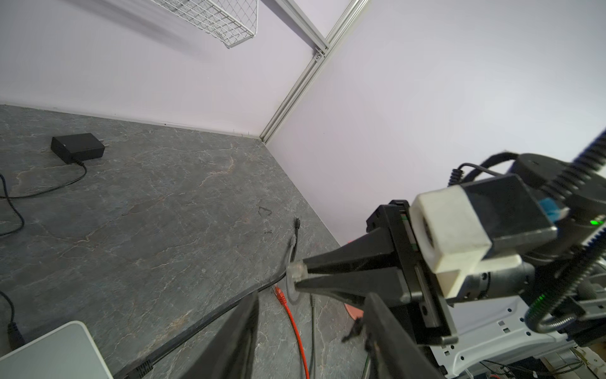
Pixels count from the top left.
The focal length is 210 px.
camera-to-surface at (445,234) distance	10 centimeters
estimated depth of the surface at (213,129)	71 centimeters
the surface at (369,347) camera distance	9 centimeters
the surface at (64,359) distance from lens	21 centimeters
further back: the surface at (342,78) or the surface at (282,17)	The surface at (342,78)
estimated depth of the surface at (453,46)	62 centimeters
